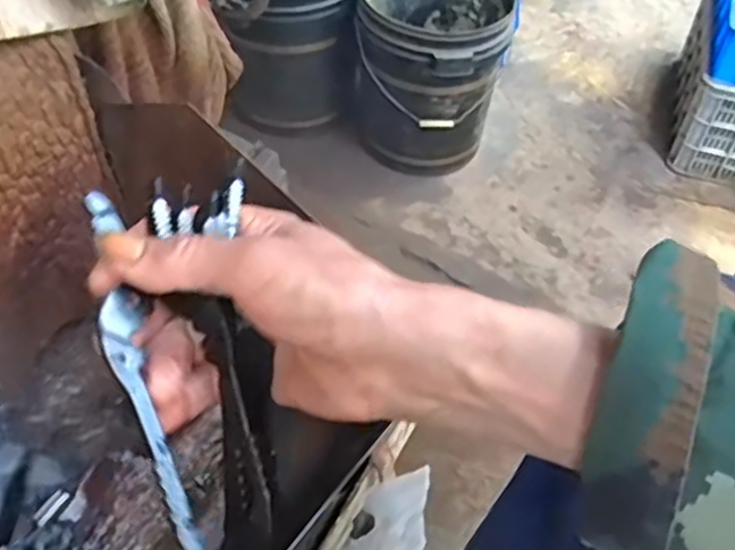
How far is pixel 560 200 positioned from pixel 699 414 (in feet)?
5.462

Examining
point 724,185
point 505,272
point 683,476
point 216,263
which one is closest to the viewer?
point 683,476

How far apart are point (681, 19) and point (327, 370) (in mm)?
2740

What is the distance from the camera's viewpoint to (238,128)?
6.418 feet

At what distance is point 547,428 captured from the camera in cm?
29.5

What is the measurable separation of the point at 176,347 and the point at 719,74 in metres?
1.766

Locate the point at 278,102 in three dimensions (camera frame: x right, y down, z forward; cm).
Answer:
(-23.3, -45.2, 189.9)

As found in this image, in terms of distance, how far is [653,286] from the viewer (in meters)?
0.282

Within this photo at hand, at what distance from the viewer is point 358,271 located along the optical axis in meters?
0.288

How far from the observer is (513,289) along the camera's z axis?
165.9cm

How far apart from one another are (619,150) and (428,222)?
637 mm

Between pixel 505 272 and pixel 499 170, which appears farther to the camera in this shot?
pixel 499 170

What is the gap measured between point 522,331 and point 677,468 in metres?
0.073

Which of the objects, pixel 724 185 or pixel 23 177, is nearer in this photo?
pixel 23 177

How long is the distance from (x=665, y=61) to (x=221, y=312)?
2363 millimetres

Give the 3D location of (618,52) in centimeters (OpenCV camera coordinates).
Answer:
(83.9, -74.1, 238.4)

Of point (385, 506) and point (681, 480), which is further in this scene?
point (385, 506)

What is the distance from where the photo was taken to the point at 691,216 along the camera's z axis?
5.986 ft

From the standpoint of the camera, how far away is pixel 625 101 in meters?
2.162

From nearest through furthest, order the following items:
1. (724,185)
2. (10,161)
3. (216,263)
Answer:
(216,263)
(10,161)
(724,185)

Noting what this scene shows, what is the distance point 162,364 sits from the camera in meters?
0.292

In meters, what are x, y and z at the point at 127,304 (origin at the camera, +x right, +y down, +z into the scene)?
(-0.096, 0.011, 0.295)

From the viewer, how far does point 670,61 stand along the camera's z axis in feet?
7.662
